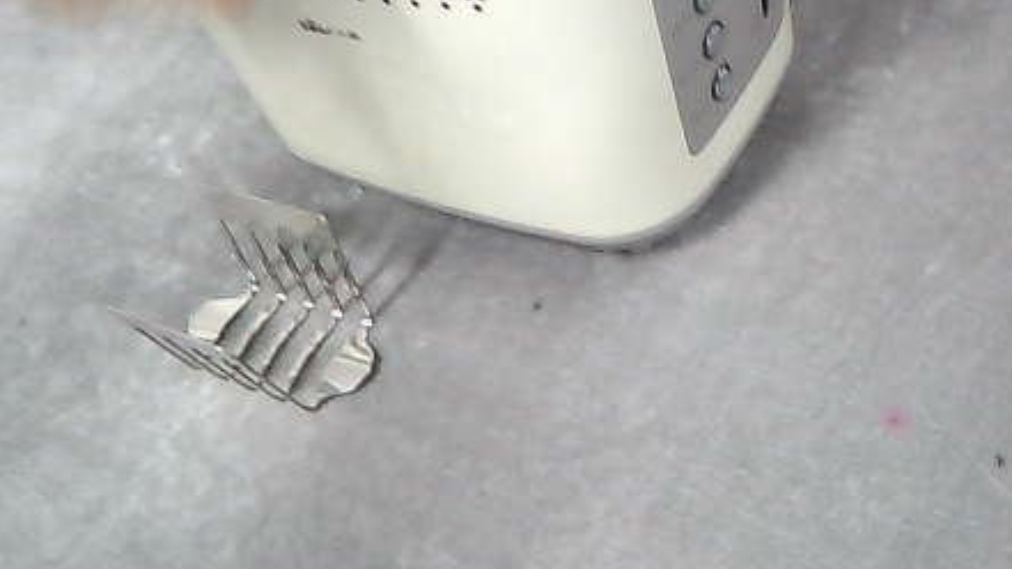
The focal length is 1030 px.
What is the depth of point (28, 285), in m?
0.583
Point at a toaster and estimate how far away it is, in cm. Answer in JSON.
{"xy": [549, 53], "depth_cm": 35.5}
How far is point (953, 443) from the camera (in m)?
0.364
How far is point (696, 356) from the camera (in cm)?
41.7
